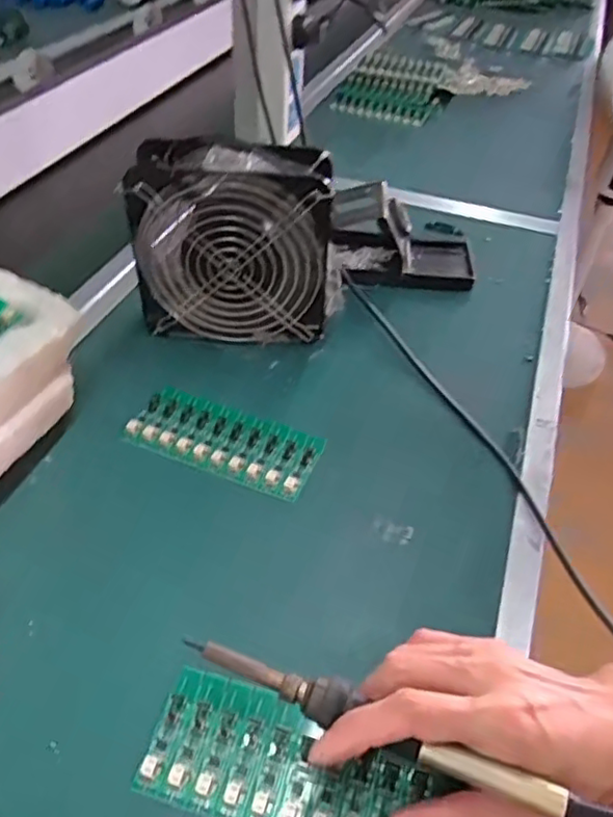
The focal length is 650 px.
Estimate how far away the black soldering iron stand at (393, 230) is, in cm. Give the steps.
Edge pixels: (332, 243), (467, 243)
Physical size ≈ 12.9 cm
Size in the image = 467 − 332 = 135 px
Depth = focal length × physical size ÷ size in the image = 650 × 12.9 ÷ 135 = 62.1 cm
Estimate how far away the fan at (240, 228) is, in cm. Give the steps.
Edge pixels: (131, 241), (331, 241)
Physical size ≈ 16.1 cm
Size in the image = 331 − 131 = 200 px
Depth = focal length × physical size ÷ size in the image = 650 × 16.1 ÷ 200 = 52.3 cm
